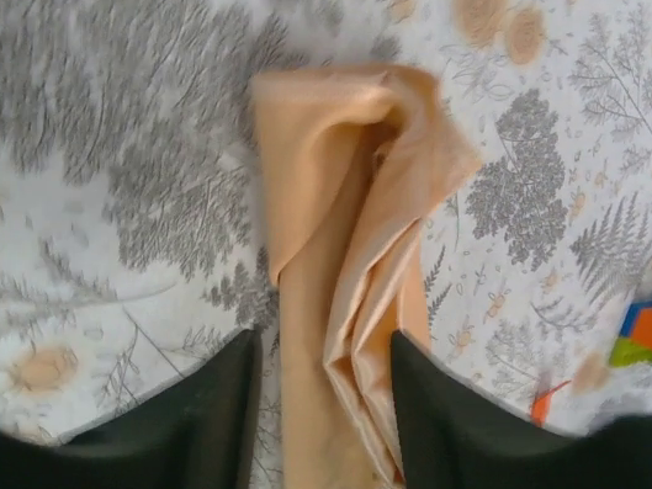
Distance of the napkin at pixel <369, 158> from the gripper fingertips, in centimeters? A rough figure will do.

about 9 cm

